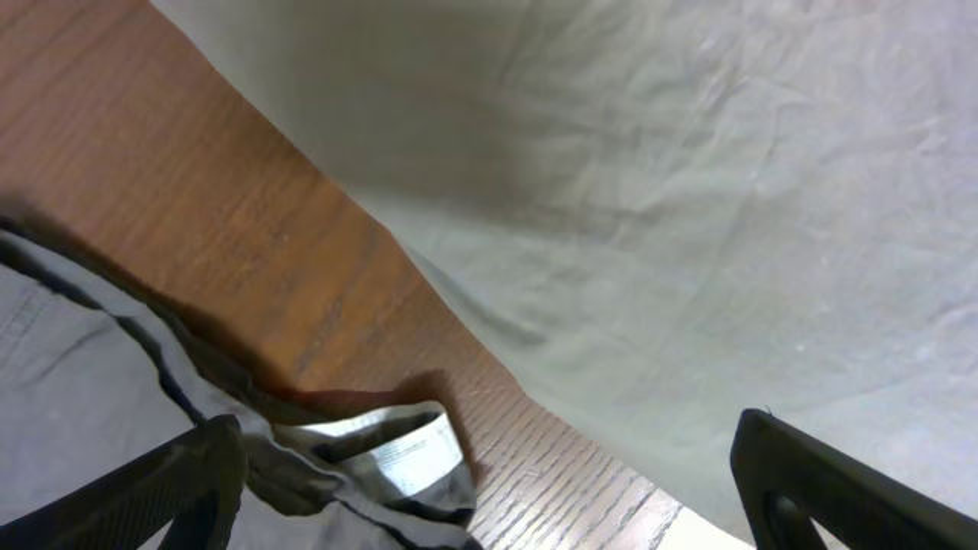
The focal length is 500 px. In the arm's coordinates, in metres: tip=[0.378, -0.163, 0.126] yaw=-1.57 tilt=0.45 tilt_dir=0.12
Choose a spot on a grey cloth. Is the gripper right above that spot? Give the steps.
Grey cloth: at (107, 390)
Where the gripper would land: (500, 364)
Error right in the image ≈ -0.191 m
Error up in the image ≈ -0.021 m
Image right, in the arm's axes = (cos(yaw), sin(yaw)) = (cos(-1.57), sin(-1.57)) = (0.001, -1.000)
Image up, in the arm's axes = (-sin(yaw), cos(yaw)) = (1.000, 0.001)
Move = error right · image right + error up · image up = -0.191 · (0.001, -1.000) + (-0.021) · (1.000, 0.001) = (-0.021, 0.191) m
Goal = tip + move = (0.378, -0.163) + (-0.021, 0.191) = (0.357, 0.028) m
Distance to move = √((-0.021)² + 0.191²) = 0.192 m
Lined up (within 0.02 m)? 0.192 ≥ 0.02, so no
